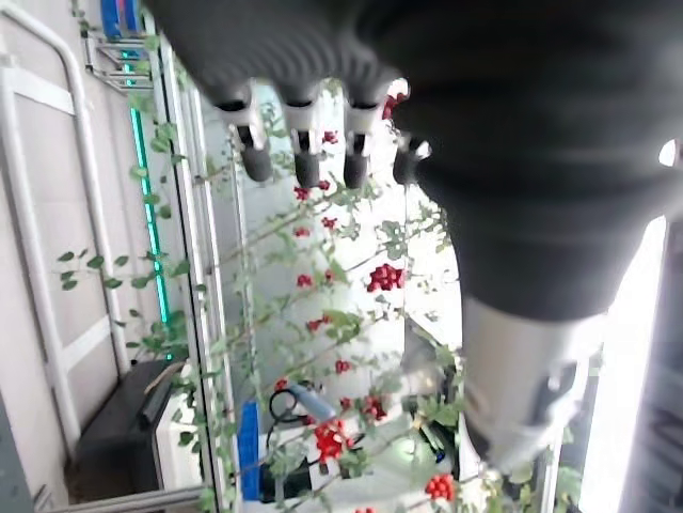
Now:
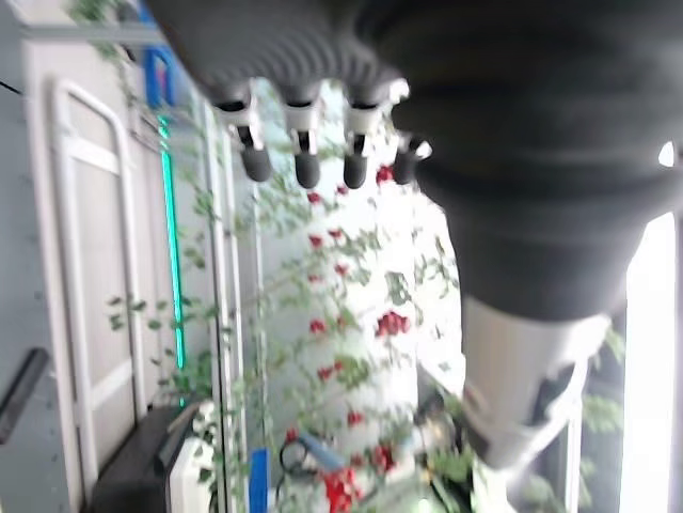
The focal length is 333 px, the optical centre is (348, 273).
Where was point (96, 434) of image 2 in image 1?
[74, 394]
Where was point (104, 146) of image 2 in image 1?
[54, 82]
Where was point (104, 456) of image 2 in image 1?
[85, 415]
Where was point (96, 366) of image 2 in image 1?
[67, 324]
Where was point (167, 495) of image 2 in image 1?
[154, 448]
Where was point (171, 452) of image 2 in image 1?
[156, 407]
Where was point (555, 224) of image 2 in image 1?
on the gripper
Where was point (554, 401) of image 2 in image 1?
on the gripper
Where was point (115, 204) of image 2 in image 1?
[73, 148]
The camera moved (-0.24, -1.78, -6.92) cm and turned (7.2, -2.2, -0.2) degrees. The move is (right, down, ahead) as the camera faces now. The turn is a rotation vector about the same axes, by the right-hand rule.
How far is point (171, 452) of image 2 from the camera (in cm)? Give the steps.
Same point in image 1: (156, 407)
Lens distortion: small
With the camera's turn undone = (156, 407) rotated by (-7.2, 2.2, 0.2) degrees = (161, 454)
Disparity in x = 161 − 171 = -10 px
Pixels from centre = 161 − 348 = -187 px
Depth = (focal length × move right − pixels from centre × move ahead) / disparity = (333 × (-0.24) − (-187) × (-6.92)) / (-10) = (-79.92 − 1294.04) / (-10) = -1373.96 / (-10) = 137.4 cm
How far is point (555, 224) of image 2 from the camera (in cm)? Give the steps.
Same point in image 1: it moves with the camera, so can't triangulate
Estimated depth ≈ 6.7 cm
